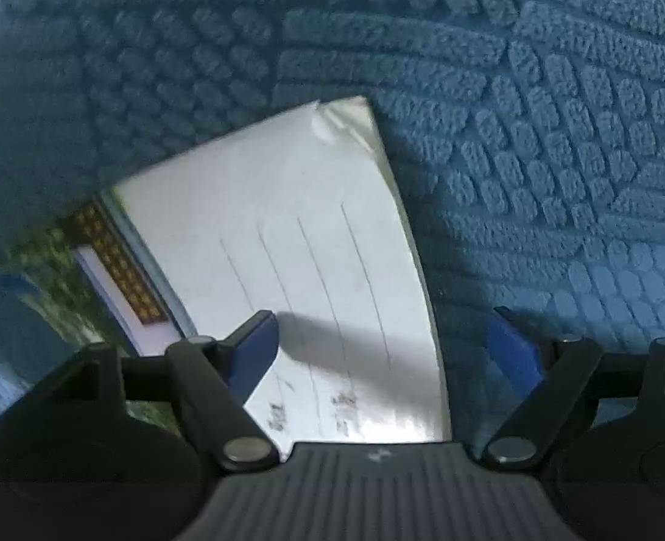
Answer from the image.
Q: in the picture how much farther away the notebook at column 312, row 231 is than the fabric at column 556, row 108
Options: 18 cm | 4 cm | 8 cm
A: 4 cm
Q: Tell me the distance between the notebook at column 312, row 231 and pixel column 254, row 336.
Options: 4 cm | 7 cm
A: 4 cm
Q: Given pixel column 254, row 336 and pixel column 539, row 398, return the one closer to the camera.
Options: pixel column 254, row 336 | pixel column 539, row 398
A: pixel column 539, row 398
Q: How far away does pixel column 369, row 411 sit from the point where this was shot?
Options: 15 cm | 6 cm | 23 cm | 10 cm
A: 15 cm
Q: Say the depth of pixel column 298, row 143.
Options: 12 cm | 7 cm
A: 12 cm
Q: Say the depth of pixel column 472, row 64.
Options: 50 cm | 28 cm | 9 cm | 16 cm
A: 9 cm
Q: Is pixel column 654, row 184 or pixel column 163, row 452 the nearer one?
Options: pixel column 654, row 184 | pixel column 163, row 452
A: pixel column 163, row 452
